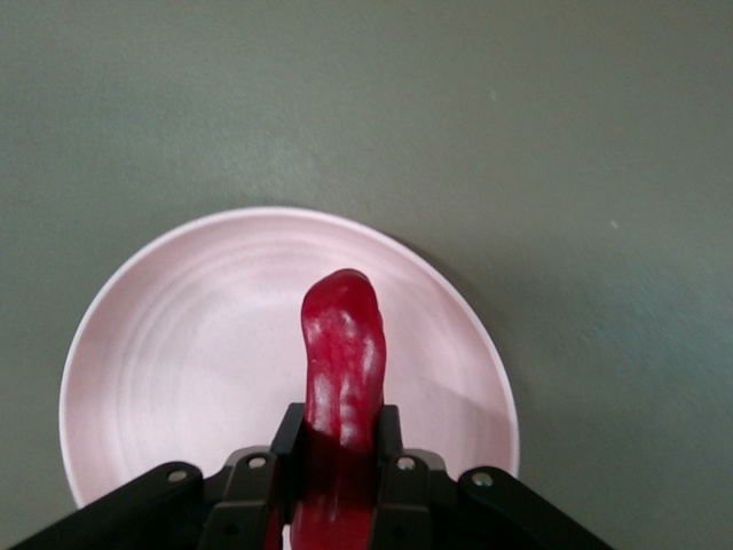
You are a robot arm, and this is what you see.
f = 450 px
the spot at 630,146 distance from viewpoint: 0.185 meters.
depth to the red chili pepper: 0.128 meters.
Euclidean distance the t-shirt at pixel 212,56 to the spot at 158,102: No t-shirt in view.
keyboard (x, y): Not in view.
